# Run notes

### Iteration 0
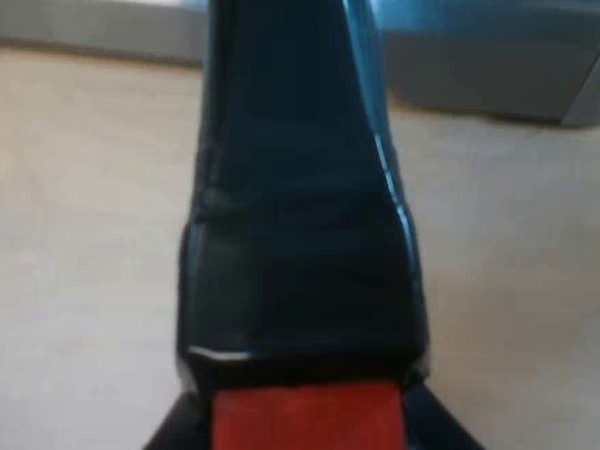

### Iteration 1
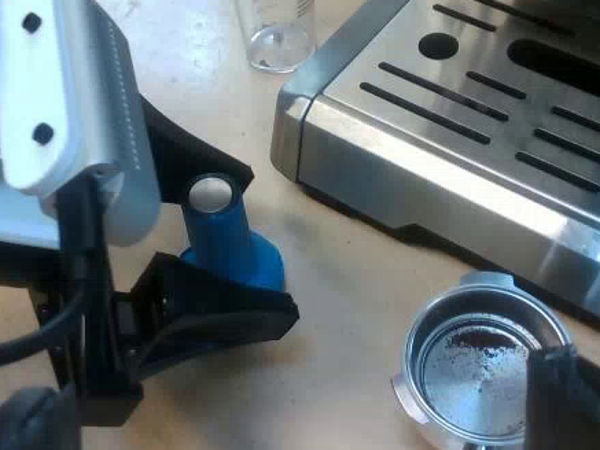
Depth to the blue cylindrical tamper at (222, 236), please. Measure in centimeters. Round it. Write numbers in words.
Thirty-four centimetres.
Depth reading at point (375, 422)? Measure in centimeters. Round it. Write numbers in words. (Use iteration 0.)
Eight centimetres.
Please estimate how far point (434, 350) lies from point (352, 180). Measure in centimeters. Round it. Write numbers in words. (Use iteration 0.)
Twenty centimetres.
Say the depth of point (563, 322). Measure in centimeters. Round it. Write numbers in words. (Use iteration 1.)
Thirty-seven centimetres.
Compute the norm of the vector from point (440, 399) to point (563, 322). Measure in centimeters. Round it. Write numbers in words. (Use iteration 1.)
Nine centimetres.
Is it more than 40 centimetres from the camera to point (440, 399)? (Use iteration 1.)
No.
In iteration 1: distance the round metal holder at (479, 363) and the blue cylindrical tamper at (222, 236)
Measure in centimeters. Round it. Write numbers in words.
Eleven centimetres.
